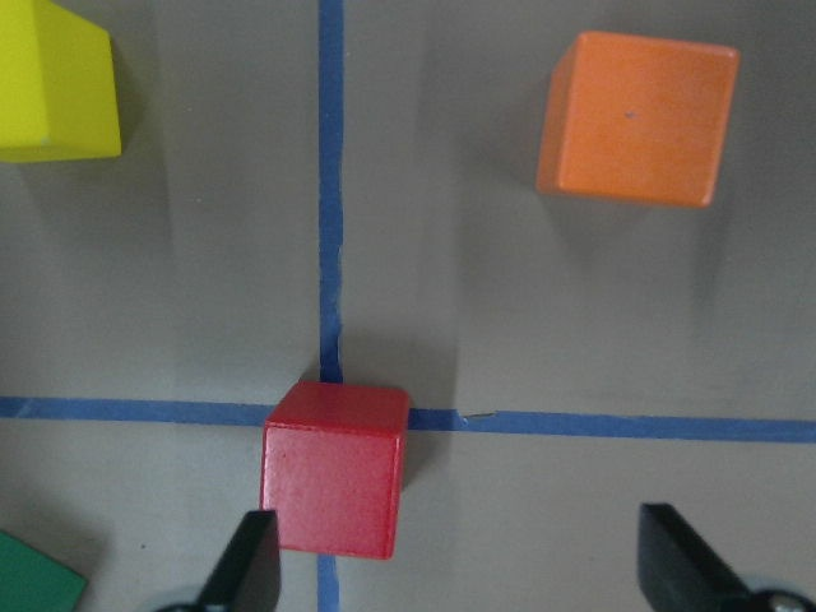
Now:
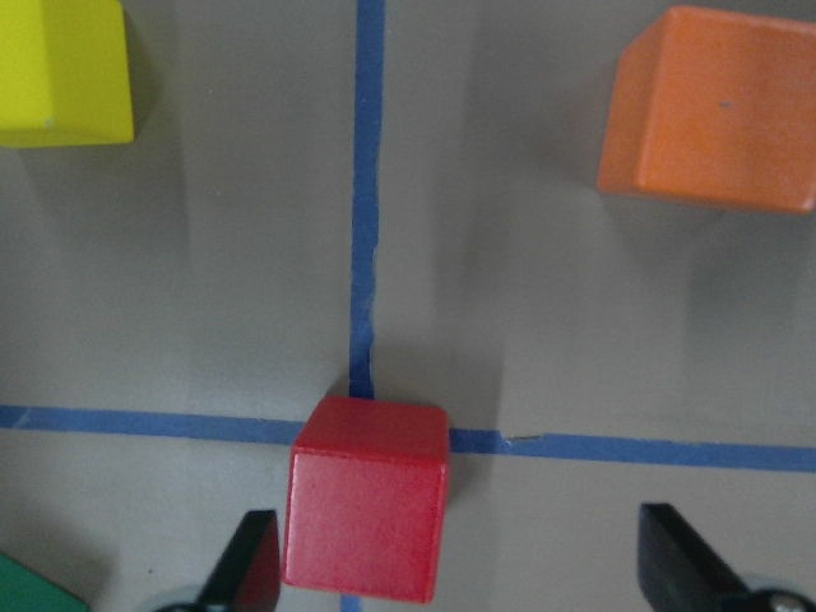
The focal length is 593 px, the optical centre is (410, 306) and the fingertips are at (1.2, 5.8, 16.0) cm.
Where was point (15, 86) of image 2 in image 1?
[16, 108]
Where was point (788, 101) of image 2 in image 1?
[684, 111]
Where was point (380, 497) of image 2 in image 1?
[343, 465]
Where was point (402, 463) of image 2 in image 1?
[363, 434]
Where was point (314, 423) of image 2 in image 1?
[286, 403]
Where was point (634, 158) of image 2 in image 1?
[556, 163]
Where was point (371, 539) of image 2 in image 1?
[336, 503]
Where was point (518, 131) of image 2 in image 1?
[465, 140]
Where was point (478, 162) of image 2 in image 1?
[430, 168]
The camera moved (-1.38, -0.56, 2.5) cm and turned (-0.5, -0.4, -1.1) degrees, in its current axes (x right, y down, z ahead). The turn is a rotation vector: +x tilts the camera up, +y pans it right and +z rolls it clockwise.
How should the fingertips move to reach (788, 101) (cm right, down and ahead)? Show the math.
In image 1: (684, 111)
Lens distortion: small
Without the rotation = (684, 111) rotated by (0.5, 0.4, 1.1) degrees = (694, 110)
Shift in x = 694 - 788 = -94 px
Pixels from centre = 694 - 410 = 284 px
Depth = (focal length · move right - pixels from centre · move ahead) / shift = (593 · (-1.38) - 284 · 2.5) / (-94) = (-818.34 - 710) / (-94) = -1528.34 / (-94) = 16.3 cm
Right of the camera = (x - centre x) · depth / focal length = (788 - 410) · 16.3 / 593 = 10.4 cm
Down from the camera = (y - centre y) · depth / focal length = (101 - 306) · 16.3 / 593 = -5.6 cm
Offset = (right, down, depth) - fingertips = (10.4, -5.6, 16.3) - (1.2, 5.8, 16.0) = (9.2, -11.4, 0.3) cm
Would the fingertips close on that exact spot? no
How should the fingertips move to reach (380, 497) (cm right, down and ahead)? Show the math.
In image 1: (343, 465)
Lens distortion: small
Without the rotation = (343, 465) rotated by (0.5, 0.4, 1.1) degrees = (344, 458)
Shift in y = 458 - 497 = -39 px
Pixels from centre = 458 - 306 = 152 px
Depth = (focal length · move down - pixels from centre · move ahead) / shift = (593 · (-0.56) - 152 · 2.5) / (-39) = (-332.08 - 380) / (-39) = -712.08 / (-39) = 18.3 cm
Right of the camera = (x - centre x) · depth / focal length = (380 - 410) · 18.3 / 593 = -0.9 cm
Down from the camera = (y - centre y) · depth / focal length = (497 - 306) · 18.3 / 593 = 5.9 cm
Offset = (right, down, depth) - fingertips = (-0.9, 5.9, 18.3) - (1.2, 5.8, 16.0) = (-2.1, 0.1, 2.3) cm
Would the fingertips close on that exact spot? no
